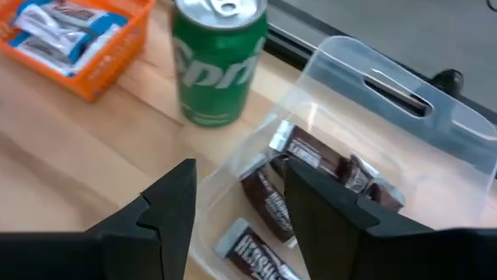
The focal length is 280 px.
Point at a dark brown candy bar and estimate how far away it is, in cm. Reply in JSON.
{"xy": [265, 197], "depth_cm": 21.3}
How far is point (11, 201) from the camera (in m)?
0.22
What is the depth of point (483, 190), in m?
0.25
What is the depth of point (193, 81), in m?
0.20
